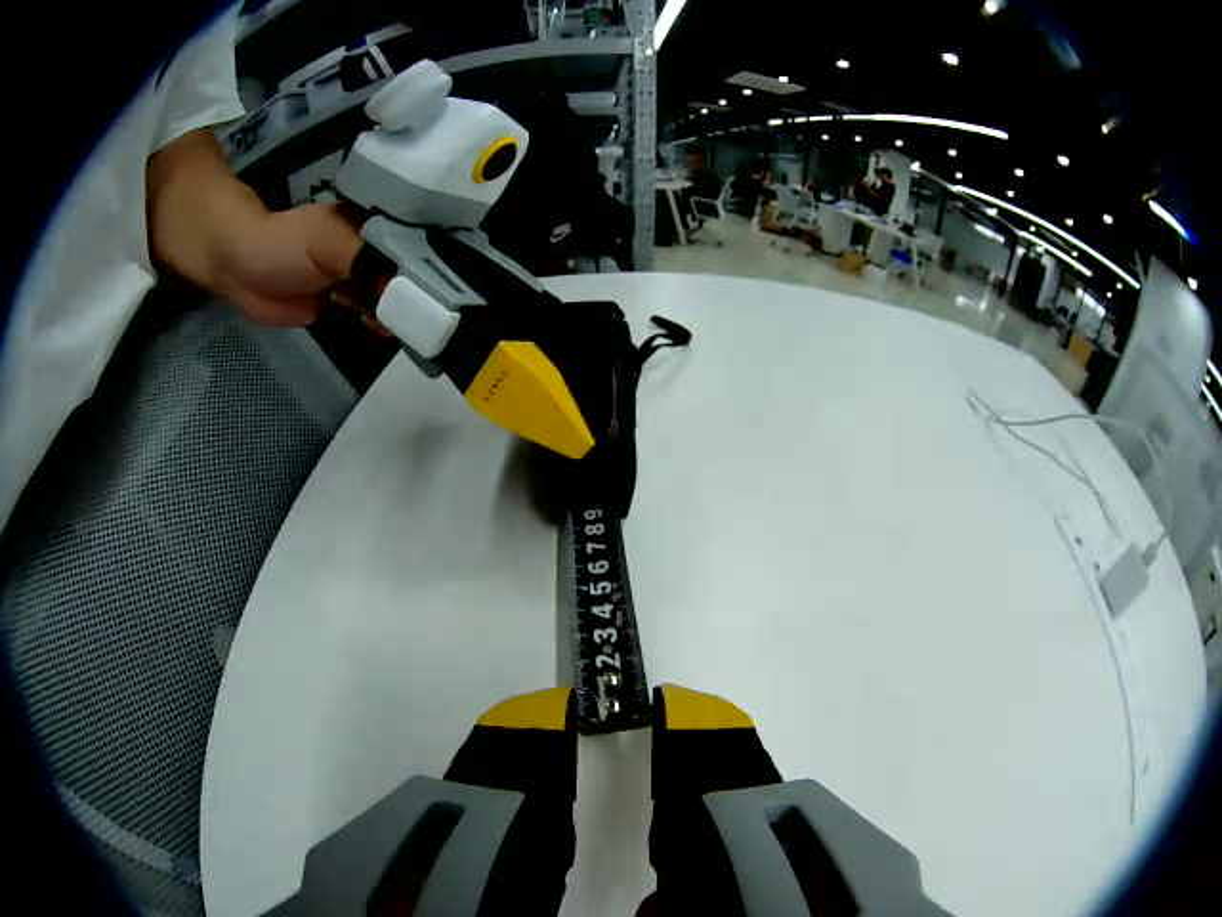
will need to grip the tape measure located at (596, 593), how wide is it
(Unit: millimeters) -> 22
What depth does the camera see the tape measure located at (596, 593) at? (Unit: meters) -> 0.139
